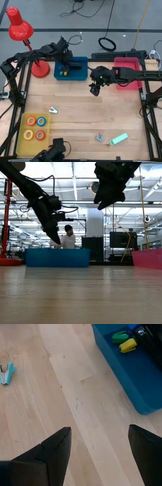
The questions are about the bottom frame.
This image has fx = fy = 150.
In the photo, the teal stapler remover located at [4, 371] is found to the left of the gripper.
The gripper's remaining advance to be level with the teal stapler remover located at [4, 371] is 26.9 centimeters.
